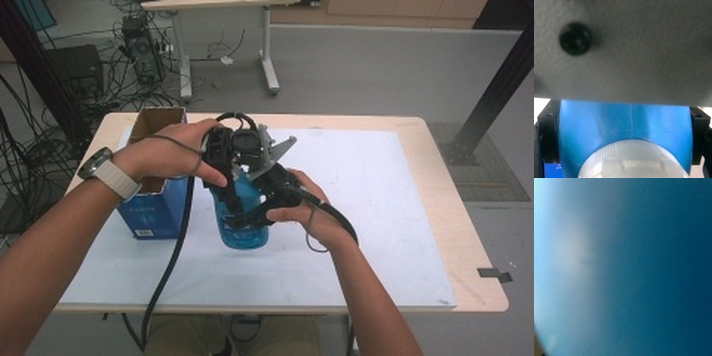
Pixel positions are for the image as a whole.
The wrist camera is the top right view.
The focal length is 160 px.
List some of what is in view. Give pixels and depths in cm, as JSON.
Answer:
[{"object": "pale cap", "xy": [633, 163], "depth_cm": 5.4}]

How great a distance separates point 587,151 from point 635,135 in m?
0.021

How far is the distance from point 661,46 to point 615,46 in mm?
13

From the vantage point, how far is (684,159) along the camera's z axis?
75mm

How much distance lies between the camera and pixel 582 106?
68mm

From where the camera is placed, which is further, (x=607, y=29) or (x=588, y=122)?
(x=588, y=122)

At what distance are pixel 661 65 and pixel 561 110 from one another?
0.050 m

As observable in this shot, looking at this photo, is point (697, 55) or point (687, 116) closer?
point (697, 55)

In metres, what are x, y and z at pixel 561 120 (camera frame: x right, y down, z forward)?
(-0.029, 0.015, 0.073)

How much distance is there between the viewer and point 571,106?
0.228ft

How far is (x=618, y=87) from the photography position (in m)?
0.053

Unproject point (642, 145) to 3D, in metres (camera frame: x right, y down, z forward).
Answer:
(0.007, 0.021, 0.062)

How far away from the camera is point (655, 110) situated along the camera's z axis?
7.0cm

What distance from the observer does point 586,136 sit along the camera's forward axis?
0.066 m

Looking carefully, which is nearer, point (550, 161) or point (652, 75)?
point (652, 75)

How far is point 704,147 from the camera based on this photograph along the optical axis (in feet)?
0.272

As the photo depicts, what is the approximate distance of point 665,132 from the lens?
7.1cm
